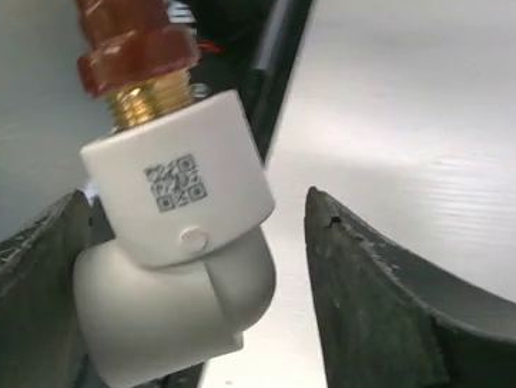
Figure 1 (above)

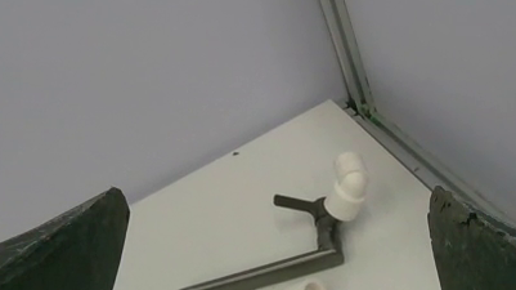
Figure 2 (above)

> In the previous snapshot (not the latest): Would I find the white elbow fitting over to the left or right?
left
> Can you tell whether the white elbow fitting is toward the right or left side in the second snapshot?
right
